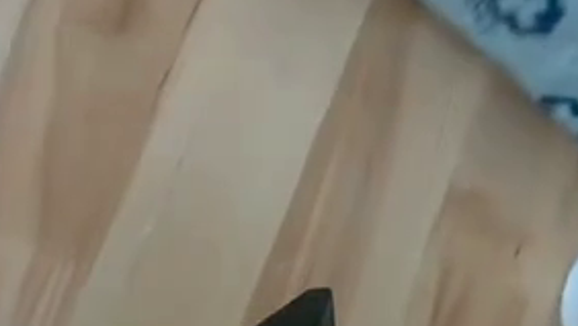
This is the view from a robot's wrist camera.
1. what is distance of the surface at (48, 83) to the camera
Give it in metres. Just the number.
0.20
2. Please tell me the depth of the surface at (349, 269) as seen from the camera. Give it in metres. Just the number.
0.22
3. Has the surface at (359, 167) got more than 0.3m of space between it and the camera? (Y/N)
N.
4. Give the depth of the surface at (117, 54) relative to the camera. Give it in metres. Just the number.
0.21
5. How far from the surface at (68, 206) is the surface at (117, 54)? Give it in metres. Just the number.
0.05
